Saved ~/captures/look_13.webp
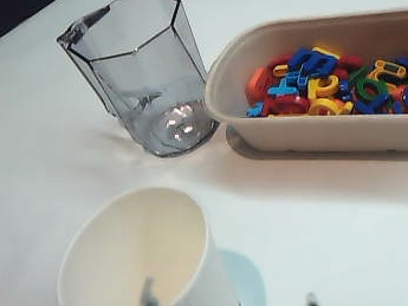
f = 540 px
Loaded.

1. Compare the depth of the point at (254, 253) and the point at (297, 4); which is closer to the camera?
point at (254, 253)
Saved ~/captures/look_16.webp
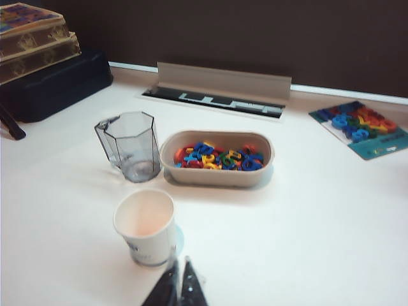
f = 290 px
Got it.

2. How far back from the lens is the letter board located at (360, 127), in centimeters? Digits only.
56.3
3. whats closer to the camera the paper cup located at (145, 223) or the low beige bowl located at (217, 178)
paper cup
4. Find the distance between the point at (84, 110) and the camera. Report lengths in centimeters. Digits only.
71.8
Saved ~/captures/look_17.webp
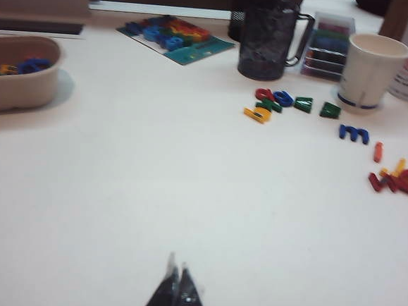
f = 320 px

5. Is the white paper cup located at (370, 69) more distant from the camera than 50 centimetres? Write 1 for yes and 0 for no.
0
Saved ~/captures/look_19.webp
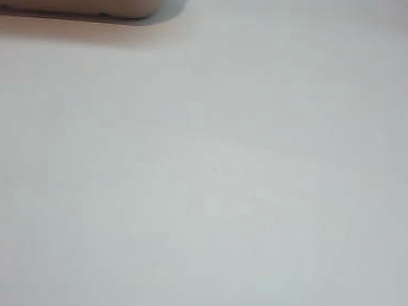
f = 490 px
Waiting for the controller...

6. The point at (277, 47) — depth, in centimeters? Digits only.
36.2
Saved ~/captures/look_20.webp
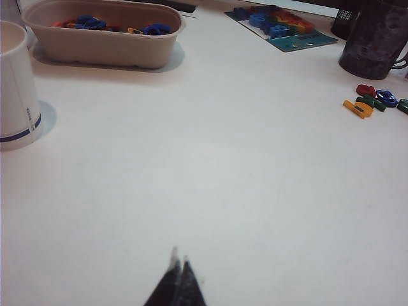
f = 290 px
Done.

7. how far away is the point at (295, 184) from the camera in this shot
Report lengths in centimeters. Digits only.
25.3
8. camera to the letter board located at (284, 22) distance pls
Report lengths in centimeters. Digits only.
51.9
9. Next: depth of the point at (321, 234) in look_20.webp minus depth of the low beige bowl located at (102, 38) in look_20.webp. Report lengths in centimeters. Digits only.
-10.7
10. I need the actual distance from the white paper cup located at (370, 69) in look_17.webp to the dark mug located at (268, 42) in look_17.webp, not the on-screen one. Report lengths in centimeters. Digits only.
13.4
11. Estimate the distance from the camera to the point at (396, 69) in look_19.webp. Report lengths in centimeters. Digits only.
35.6
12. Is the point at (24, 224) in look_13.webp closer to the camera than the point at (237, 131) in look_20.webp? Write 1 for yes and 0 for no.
0
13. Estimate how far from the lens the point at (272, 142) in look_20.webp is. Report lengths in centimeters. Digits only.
29.1
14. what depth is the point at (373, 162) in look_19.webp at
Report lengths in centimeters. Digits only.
27.8
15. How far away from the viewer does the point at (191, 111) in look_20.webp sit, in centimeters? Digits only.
31.4
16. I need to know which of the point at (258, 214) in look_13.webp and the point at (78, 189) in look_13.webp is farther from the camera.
point at (78, 189) in look_13.webp
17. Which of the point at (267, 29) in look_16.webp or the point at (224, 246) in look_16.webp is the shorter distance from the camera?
point at (224, 246) in look_16.webp
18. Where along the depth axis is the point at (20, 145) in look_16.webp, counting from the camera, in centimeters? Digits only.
61.7
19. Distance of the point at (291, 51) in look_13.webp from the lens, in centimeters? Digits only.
40.9
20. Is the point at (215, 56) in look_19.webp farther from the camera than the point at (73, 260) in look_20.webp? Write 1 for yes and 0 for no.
1
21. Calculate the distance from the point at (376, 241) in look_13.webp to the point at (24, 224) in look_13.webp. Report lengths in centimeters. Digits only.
25.8
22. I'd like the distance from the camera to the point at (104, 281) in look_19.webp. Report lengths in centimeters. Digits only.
20.9
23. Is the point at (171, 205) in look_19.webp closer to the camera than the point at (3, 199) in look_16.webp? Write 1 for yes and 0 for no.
1
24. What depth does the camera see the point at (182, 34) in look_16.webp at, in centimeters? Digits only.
74.6
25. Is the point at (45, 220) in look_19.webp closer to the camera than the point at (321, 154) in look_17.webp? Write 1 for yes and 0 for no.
1
